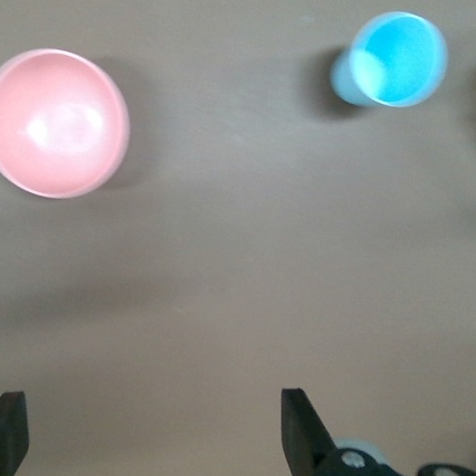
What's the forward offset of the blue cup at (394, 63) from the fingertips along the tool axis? I'd say 284 mm.
